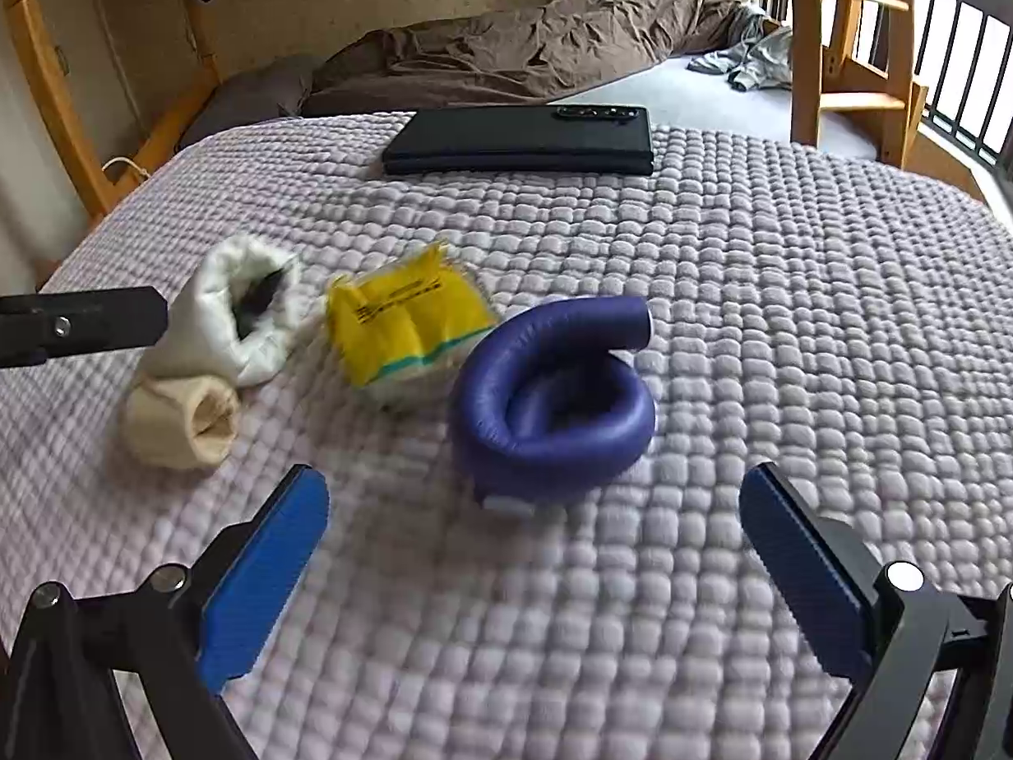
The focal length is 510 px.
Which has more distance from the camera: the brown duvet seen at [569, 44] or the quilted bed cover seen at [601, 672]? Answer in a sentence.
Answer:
Comparing the quilted bed cover seen at [601, 672] with the brown duvet seen at [569, 44], the object at greater depth is the brown duvet.
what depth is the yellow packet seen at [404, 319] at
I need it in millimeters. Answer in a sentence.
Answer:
The camera sees the yellow packet seen at [404, 319] at a depth of 176 millimeters.
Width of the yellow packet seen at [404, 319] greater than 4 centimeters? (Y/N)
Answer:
Y.
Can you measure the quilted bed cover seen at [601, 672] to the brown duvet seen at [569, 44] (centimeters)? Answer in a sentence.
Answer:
The estimated distance from the brown duvet seen at [569, 44] to the quilted bed cover seen at [601, 672] is 173.2 centimeters.
